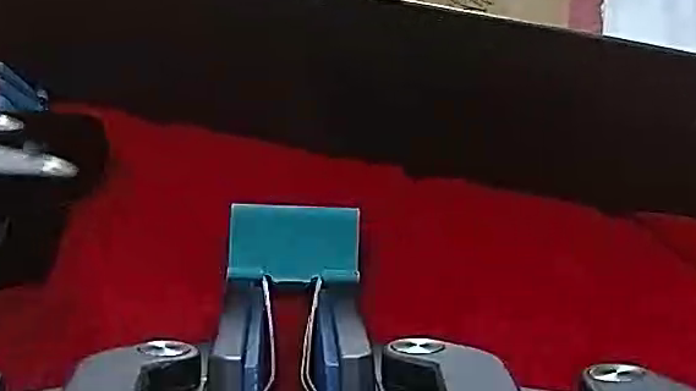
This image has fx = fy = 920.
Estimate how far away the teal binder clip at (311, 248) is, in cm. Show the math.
Actual size ≈ 2.5 cm
Edges: (227, 245), (359, 250)
Size in the image = √((359 - 227)² + (250 - 245)²) = 132 px
Distance = focal length × actual size / size in the image = 920 × 2.5 / 132 = 17.4 cm
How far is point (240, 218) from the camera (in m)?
0.18
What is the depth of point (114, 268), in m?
0.18
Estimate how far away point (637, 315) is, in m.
0.17
